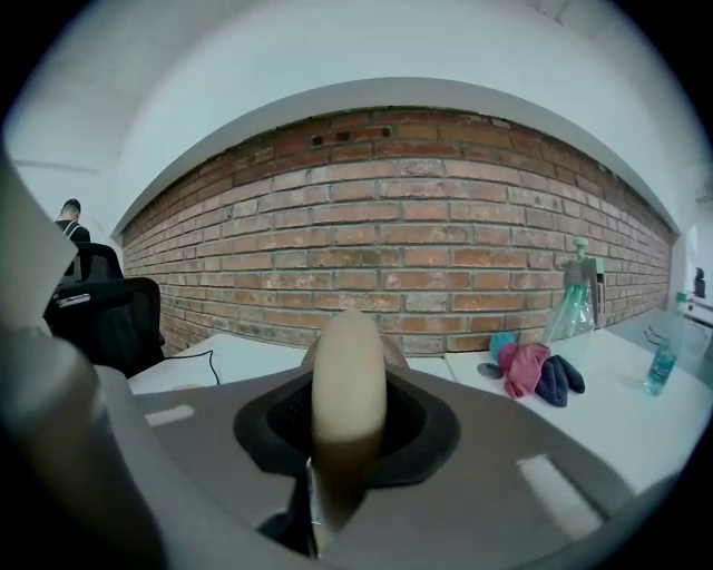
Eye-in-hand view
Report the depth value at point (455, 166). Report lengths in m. 0.362 metres
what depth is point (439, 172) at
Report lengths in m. 0.373 metres
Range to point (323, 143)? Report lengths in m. 0.415 metres
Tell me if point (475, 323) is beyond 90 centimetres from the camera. no
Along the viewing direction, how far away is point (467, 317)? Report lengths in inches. 15.9 inches
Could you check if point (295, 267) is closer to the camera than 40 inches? yes
